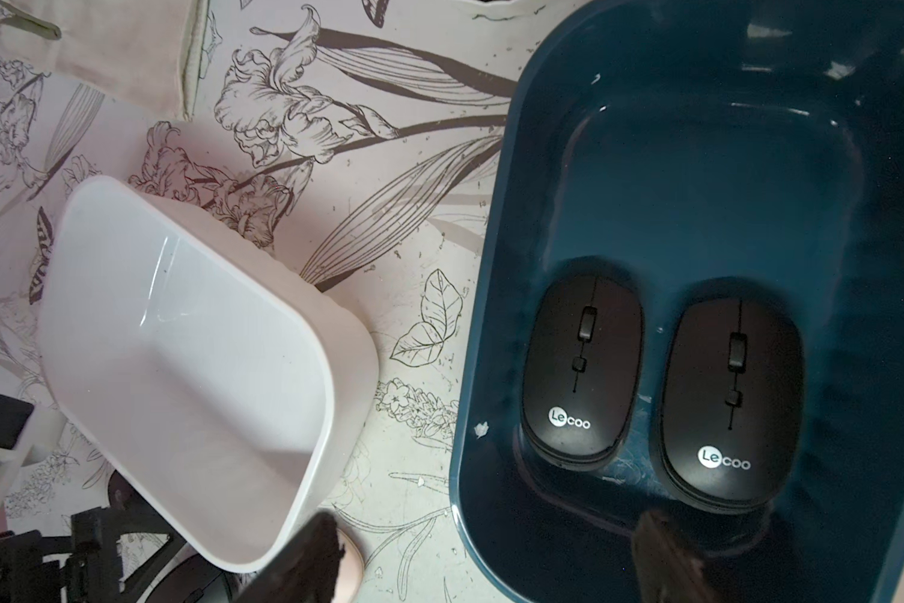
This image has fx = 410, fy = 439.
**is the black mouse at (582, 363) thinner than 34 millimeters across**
no

